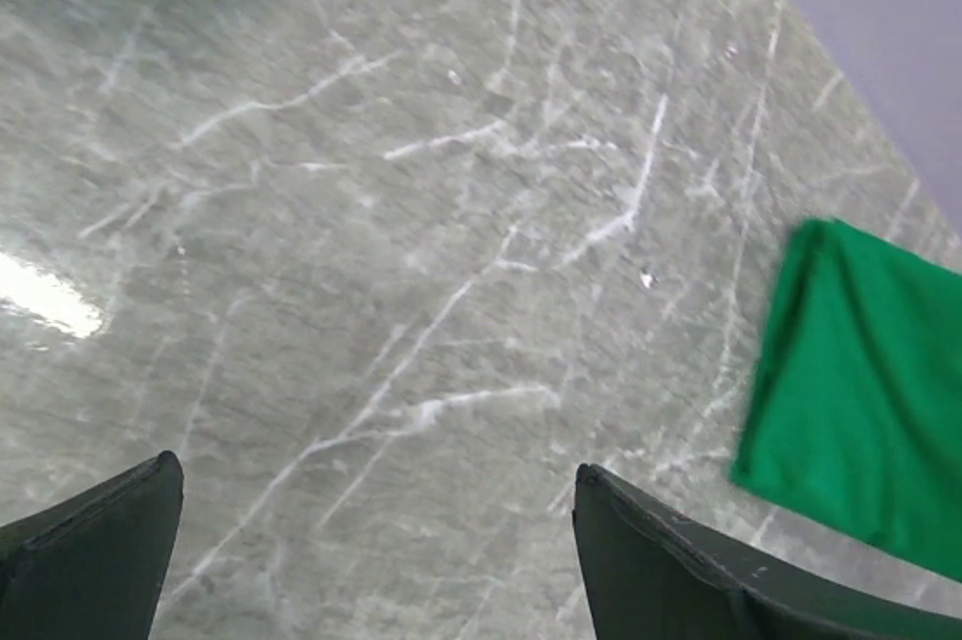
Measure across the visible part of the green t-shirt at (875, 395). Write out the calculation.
Actual span ~ 23.2 cm
Edge pixels: (843, 533), (909, 252)
Apparent span = sqrt((909 - 843)**2 + (533 - 252)**2) = 289 px
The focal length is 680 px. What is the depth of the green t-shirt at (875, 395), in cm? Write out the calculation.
Distance from the camera = focal length * actual span / apparent span = 680 * 23.2 / 289 = 54.6 cm
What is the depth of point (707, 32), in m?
0.47
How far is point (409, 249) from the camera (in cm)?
34.7
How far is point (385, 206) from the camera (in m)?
0.34
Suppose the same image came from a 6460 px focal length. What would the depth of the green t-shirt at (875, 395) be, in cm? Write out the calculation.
Distance from the camera = focal length * actual span / apparent span = 6460 * 23.2 / 289 = 518.6 cm
